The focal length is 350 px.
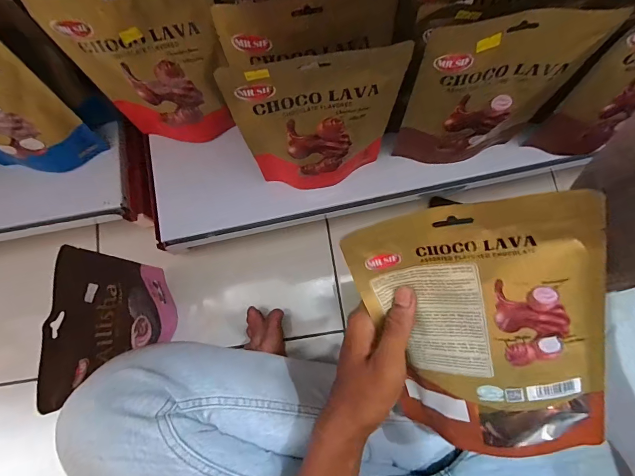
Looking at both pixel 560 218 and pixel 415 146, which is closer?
pixel 560 218

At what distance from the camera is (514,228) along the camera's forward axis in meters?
0.244

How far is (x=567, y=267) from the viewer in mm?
240

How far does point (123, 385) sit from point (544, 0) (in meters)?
0.551

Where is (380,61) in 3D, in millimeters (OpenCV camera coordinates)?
(60, -167, 328)

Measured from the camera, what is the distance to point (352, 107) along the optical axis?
1.209ft

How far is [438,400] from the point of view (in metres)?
0.318

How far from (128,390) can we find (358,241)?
9.53 inches

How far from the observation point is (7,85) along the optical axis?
390mm

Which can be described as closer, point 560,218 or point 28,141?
point 560,218

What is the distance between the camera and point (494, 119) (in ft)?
1.366

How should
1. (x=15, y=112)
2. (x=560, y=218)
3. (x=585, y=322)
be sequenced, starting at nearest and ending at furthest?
(x=560, y=218)
(x=585, y=322)
(x=15, y=112)

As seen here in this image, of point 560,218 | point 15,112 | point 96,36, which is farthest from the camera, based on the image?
point 15,112

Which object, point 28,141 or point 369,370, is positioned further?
point 28,141

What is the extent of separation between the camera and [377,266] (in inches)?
11.42

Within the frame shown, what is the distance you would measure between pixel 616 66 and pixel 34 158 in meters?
0.726

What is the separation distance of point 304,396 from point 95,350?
0.252 m

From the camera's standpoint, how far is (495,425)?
305 mm

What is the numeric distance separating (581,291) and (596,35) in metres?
0.243

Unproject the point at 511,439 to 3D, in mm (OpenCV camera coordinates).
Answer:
(166, 173, 303)

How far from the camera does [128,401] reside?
0.304 metres

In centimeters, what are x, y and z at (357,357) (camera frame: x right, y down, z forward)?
(3.4, 10.1, 29.7)

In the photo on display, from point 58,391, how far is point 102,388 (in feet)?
0.331
